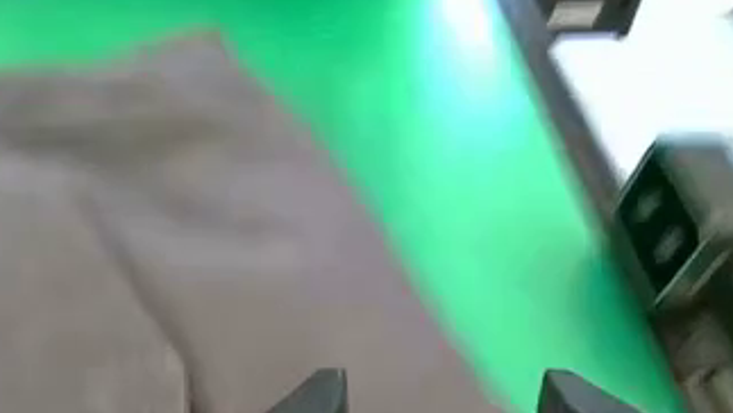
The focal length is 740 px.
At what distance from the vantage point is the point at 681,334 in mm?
256

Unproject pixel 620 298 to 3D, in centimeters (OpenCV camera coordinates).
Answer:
(9.4, 3.4, 27.1)

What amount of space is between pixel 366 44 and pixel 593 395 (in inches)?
11.68

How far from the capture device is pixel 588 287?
0.27 m

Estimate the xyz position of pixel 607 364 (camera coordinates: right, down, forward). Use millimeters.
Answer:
(83, 55, 250)

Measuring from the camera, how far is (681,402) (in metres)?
0.24

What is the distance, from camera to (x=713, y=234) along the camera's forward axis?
0.753 feet

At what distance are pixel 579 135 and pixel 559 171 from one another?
0.03m

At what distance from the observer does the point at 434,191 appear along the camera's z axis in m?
0.30

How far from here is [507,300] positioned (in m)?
0.27

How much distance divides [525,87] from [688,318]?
14.1 cm

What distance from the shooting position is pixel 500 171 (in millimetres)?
313

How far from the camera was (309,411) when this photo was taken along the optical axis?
86 millimetres

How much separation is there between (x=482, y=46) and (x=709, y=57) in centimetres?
168.6

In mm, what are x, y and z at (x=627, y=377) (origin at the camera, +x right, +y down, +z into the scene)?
(89, 59, 247)

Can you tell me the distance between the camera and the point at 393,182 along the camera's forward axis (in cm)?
30.2

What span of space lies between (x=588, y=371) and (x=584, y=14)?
1.625ft
